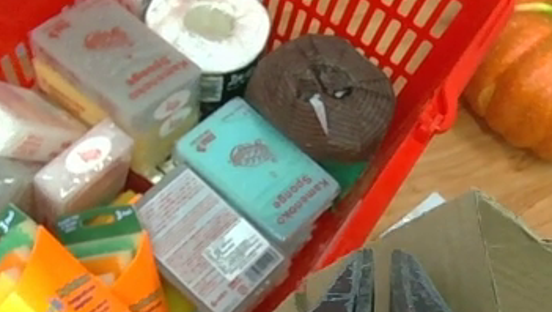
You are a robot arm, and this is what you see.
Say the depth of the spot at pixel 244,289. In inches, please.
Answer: about 18.9 inches
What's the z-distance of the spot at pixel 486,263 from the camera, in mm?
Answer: about 133 millimetres
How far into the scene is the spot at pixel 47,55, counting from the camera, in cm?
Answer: about 53.3 centimetres
